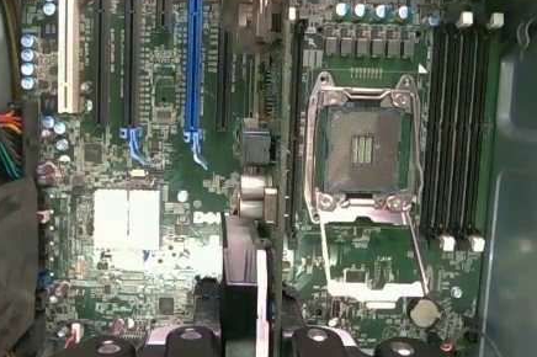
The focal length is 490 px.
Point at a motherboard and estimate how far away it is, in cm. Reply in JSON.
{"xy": [164, 113], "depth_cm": 32.6}
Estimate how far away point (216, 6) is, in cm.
32.0
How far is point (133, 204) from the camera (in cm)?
32.8
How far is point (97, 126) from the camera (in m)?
0.319
